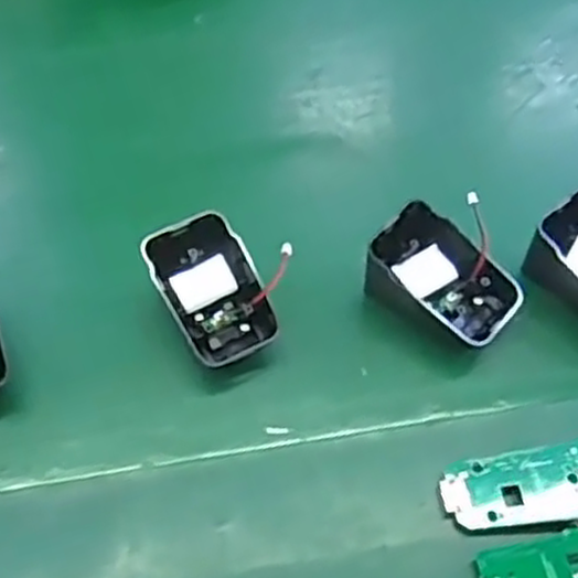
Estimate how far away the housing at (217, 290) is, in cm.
39.2
